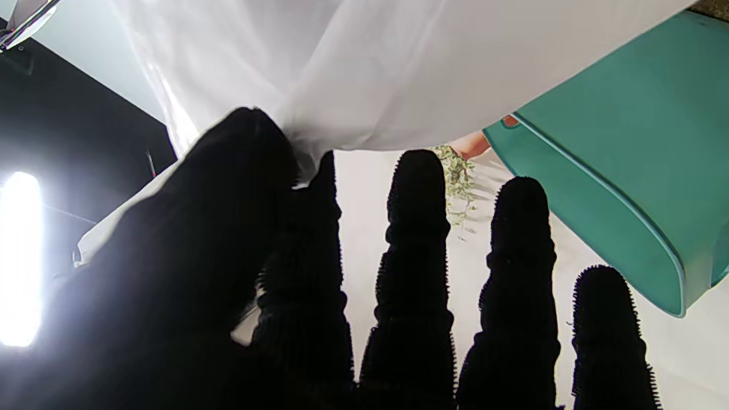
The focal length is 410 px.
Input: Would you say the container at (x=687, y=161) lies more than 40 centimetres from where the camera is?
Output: No.
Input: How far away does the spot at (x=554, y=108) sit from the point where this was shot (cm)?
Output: Roughly 27.6 centimetres from the viewpoint.
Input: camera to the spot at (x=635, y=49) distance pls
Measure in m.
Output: The camera is 0.271 metres from the spot at (x=635, y=49).
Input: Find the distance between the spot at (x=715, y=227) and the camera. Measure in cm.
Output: Roughly 22.2 centimetres from the viewpoint.
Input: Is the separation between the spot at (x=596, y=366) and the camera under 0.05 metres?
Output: No.
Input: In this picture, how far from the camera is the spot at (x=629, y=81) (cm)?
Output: Somewhere near 26.0 centimetres.
